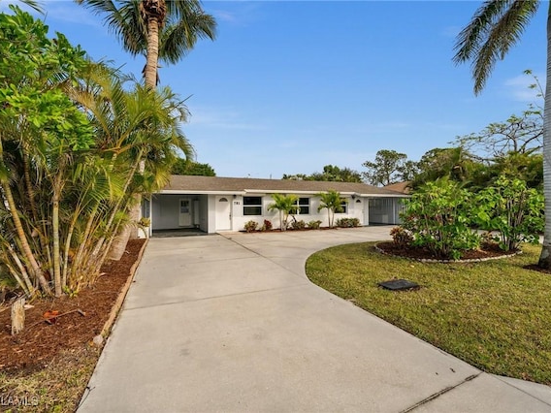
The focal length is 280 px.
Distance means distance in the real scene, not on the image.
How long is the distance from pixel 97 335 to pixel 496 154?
2408cm

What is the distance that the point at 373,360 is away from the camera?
279 centimetres

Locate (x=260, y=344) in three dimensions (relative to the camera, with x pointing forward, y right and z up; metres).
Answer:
(3.15, -0.17, -1.56)

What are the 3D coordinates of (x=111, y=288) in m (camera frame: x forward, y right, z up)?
(5.10, -2.95, -1.47)

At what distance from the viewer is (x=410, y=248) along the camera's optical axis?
8.71m

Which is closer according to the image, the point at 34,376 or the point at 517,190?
the point at 34,376

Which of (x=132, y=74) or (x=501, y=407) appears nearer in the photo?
(x=501, y=407)

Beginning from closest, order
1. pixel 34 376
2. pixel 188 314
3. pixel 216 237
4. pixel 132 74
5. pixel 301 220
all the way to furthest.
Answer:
1. pixel 34 376
2. pixel 188 314
3. pixel 132 74
4. pixel 216 237
5. pixel 301 220

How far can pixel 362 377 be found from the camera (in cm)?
250

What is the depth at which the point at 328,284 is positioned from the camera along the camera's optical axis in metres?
5.49

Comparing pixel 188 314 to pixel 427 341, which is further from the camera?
pixel 188 314

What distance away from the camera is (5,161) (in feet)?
12.1

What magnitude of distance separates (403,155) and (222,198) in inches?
1451

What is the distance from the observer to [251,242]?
1117cm

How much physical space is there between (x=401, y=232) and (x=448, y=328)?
5884mm

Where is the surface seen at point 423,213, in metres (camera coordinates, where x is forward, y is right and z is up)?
(7.34, 3.94, -0.19)

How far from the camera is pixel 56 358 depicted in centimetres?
284

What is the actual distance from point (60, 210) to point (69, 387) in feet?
9.12

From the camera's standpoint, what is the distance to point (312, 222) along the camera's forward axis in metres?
16.8

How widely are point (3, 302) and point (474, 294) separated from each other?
7403 millimetres

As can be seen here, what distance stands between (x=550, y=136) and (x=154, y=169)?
29.3 ft

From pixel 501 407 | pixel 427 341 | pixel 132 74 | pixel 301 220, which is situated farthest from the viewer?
pixel 301 220

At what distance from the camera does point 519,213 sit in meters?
7.72
